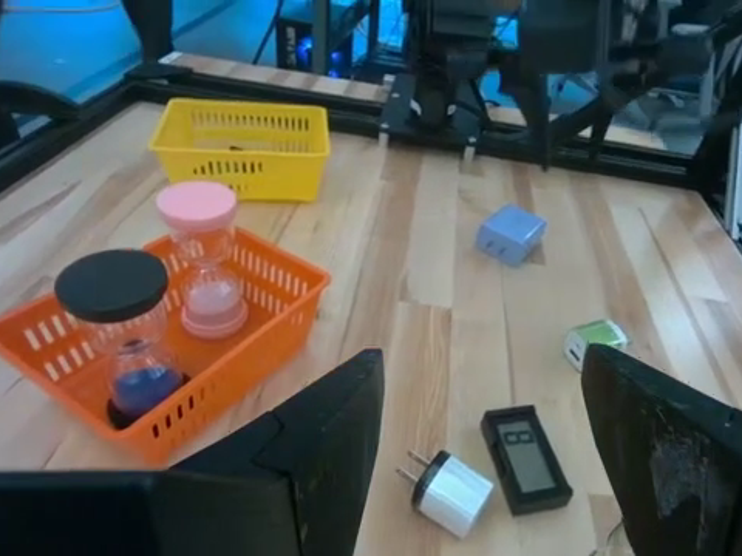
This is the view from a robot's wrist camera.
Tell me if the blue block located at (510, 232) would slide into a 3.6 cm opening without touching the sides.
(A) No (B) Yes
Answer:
A
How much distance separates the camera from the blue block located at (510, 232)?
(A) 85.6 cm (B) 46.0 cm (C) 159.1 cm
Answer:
B
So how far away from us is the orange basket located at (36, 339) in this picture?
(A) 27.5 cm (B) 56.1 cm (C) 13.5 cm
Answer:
A
